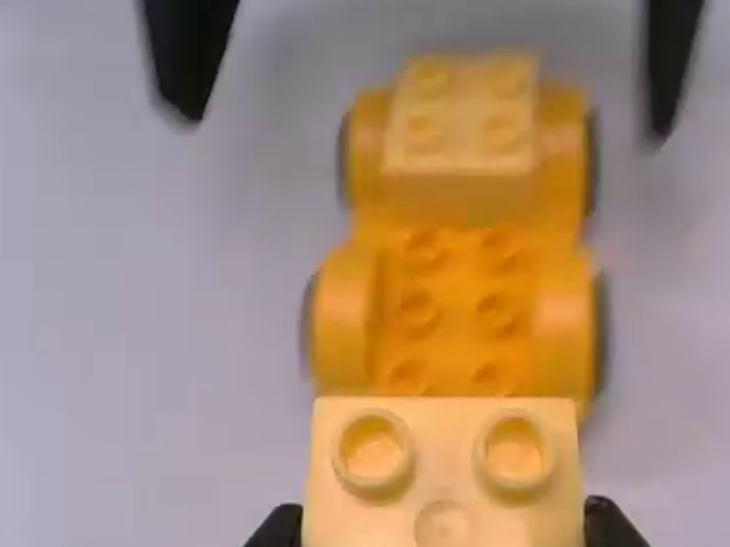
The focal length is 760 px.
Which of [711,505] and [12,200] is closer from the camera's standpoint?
[711,505]

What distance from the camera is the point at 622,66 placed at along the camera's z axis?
222 mm

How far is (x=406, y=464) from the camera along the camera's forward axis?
0.088m

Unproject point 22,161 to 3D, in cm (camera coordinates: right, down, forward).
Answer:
(-10.3, -3.4, 23.8)

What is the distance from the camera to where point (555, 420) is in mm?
91

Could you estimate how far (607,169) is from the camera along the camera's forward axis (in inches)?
7.93

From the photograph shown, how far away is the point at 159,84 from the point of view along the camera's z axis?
158 millimetres

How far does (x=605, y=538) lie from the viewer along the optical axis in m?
0.079

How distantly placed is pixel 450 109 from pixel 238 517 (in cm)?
10.0

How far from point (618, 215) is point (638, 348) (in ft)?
0.128

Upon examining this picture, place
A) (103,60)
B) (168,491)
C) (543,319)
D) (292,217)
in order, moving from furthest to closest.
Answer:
(103,60) > (292,217) > (168,491) > (543,319)

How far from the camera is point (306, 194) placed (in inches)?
8.37

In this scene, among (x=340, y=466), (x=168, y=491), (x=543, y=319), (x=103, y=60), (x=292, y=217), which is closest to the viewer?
(x=340, y=466)

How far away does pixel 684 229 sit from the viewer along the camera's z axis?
187mm

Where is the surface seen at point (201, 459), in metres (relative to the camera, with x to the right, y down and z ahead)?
(-0.036, 0.042, 0.174)

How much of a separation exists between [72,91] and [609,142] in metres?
0.170

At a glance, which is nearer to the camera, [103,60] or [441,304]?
[441,304]

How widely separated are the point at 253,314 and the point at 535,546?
0.121 metres

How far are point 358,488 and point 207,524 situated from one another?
0.294 ft

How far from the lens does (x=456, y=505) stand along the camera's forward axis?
0.087 m

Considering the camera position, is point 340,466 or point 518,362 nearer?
point 340,466

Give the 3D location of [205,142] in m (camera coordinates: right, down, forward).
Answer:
(-0.047, -0.039, 0.230)

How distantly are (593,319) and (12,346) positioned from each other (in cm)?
14.4
